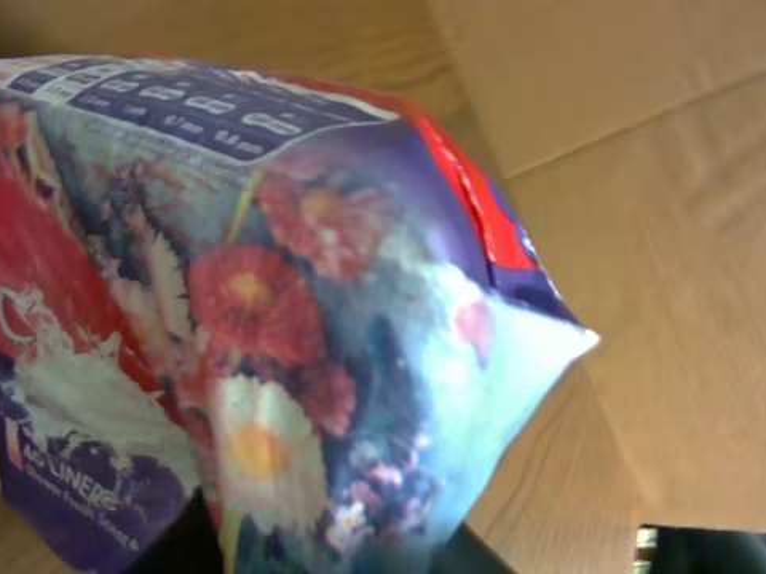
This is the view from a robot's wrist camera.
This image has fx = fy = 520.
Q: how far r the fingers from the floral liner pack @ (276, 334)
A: 0.042 metres.
